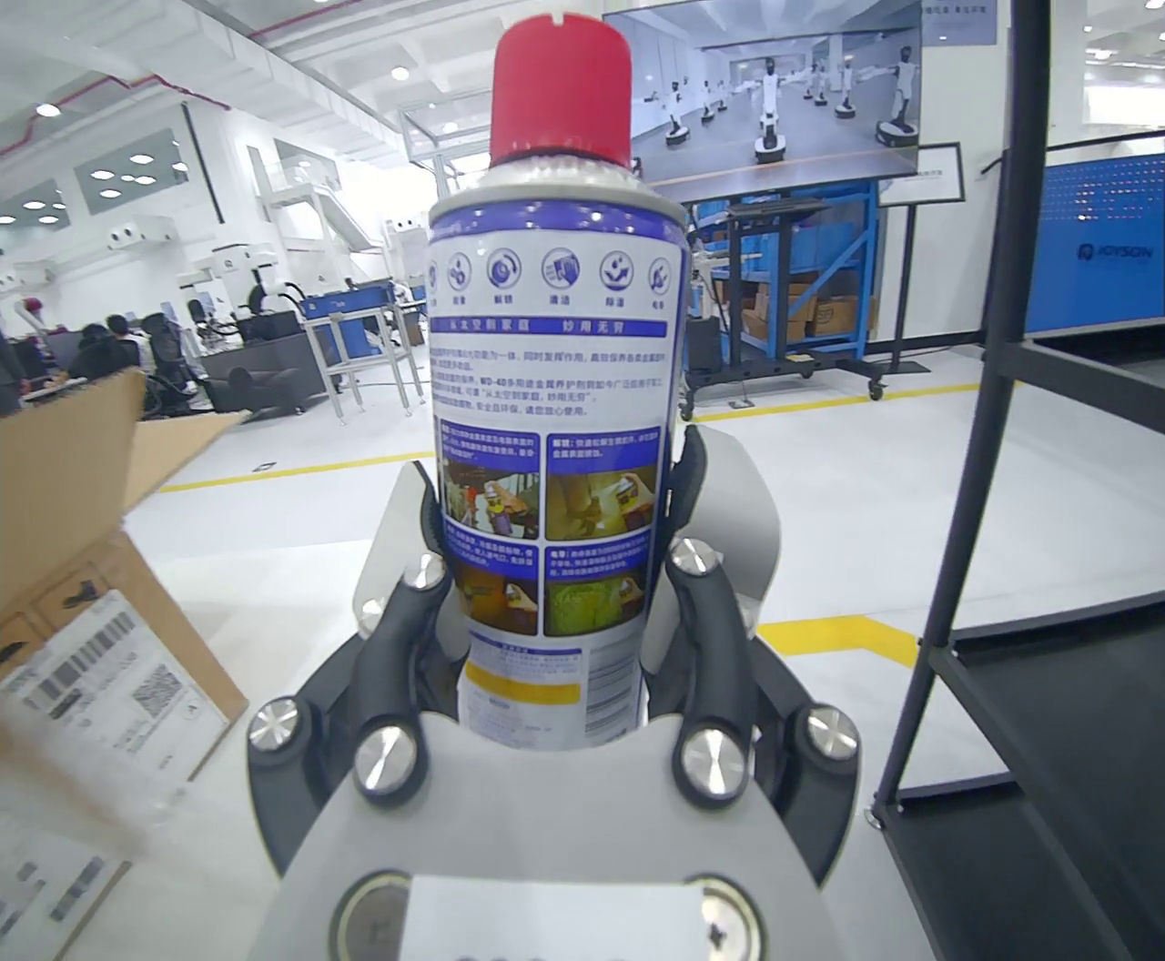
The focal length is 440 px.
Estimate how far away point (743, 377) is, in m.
2.518
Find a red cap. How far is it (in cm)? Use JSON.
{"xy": [560, 78], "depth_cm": 8.3}
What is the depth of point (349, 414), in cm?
374.4
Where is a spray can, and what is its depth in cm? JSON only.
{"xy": [556, 265], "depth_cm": 7.8}
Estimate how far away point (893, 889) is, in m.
0.560
